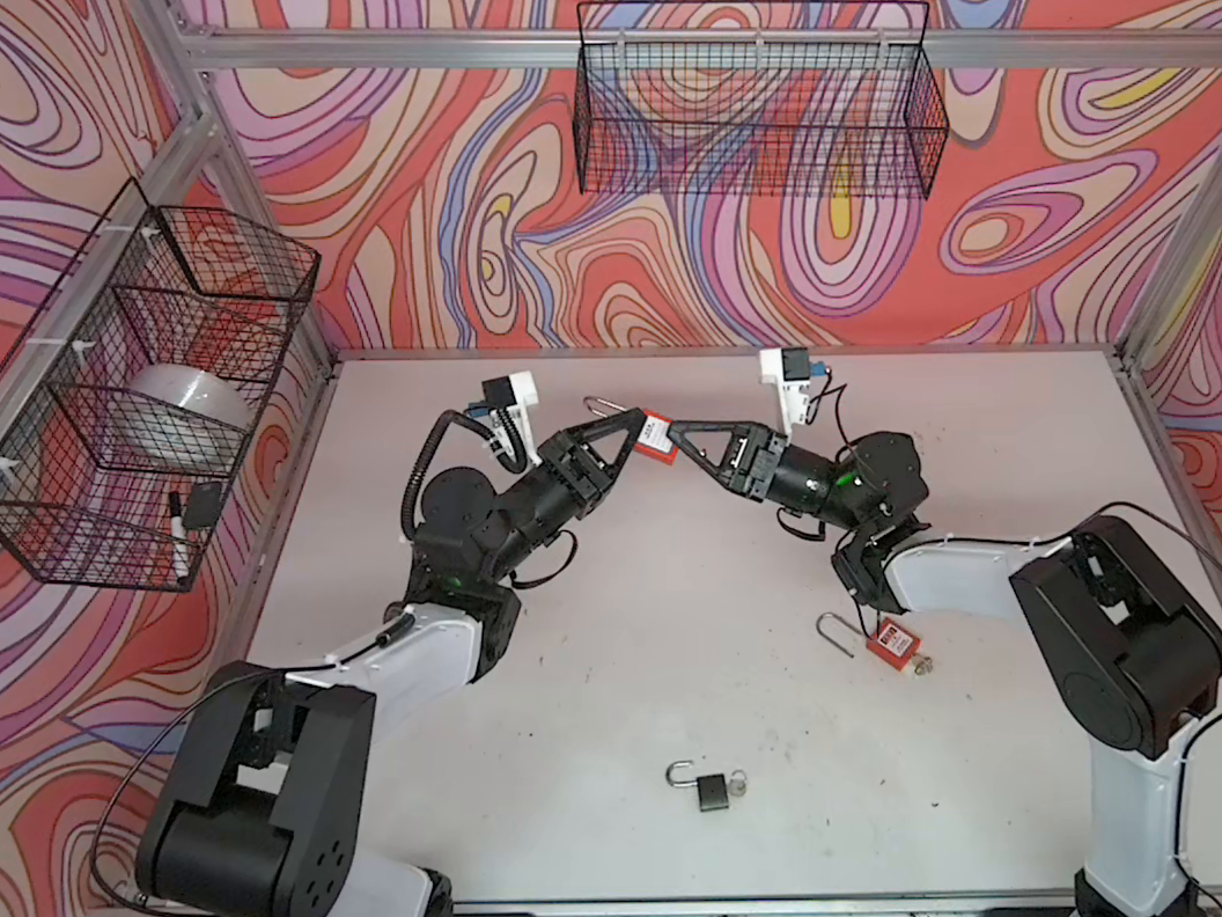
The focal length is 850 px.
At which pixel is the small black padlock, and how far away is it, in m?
(714, 792), 0.831 m
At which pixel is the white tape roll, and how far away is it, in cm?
(169, 409), 70.3 cm
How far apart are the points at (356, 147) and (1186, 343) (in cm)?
112.0
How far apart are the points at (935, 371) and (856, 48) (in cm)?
51.5
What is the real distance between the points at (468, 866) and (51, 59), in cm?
83.2
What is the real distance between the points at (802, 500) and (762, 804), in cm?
31.8
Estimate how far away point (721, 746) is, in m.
0.871
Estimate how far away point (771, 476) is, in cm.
74.8
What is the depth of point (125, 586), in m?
0.692
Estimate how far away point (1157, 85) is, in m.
0.994
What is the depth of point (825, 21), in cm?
93.9
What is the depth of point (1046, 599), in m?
0.541
